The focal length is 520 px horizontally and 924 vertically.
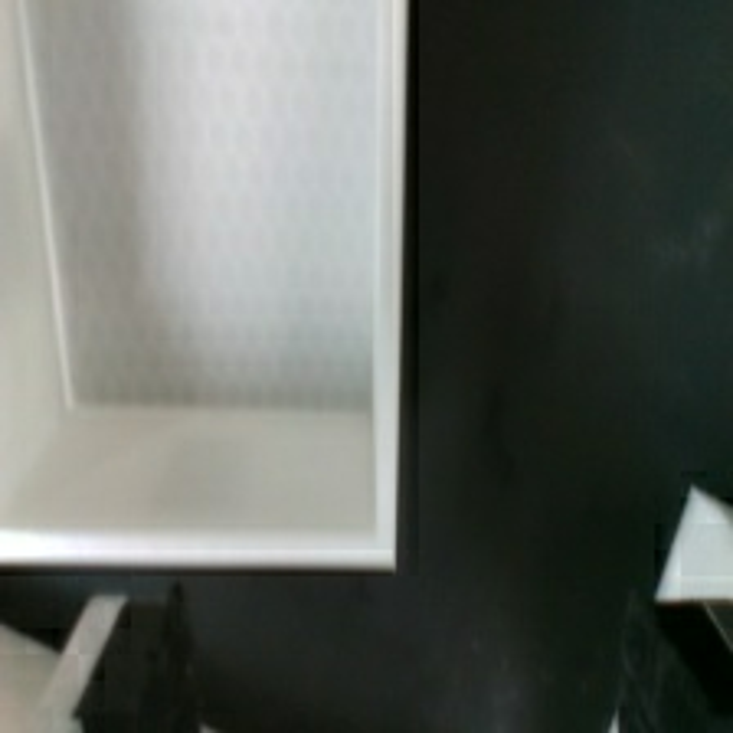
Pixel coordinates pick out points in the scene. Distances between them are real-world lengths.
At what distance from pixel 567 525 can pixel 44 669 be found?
0.19 meters

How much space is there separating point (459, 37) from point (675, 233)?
7.7 cm

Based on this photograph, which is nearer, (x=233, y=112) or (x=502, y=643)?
(x=233, y=112)

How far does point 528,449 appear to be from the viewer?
177mm

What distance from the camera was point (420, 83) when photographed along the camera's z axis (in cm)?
15.1

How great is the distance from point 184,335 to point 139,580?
5.4 cm

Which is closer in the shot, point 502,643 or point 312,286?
point 312,286

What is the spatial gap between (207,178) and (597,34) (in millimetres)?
116

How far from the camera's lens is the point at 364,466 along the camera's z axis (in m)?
0.17

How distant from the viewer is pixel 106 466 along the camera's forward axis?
0.546ft

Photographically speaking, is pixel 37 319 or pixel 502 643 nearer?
pixel 37 319

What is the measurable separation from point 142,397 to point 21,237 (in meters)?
0.04

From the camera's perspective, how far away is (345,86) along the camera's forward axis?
151mm

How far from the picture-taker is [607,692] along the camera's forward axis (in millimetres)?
199

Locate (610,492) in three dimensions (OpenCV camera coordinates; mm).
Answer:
(83, 26, 181)

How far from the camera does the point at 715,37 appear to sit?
15.1 cm

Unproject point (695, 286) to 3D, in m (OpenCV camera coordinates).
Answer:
(0.104, -0.013, 0.166)

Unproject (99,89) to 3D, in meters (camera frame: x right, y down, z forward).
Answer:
(-0.078, -0.044, 0.150)

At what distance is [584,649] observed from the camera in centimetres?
19.5

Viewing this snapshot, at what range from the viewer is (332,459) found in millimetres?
170

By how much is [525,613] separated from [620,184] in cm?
9.1
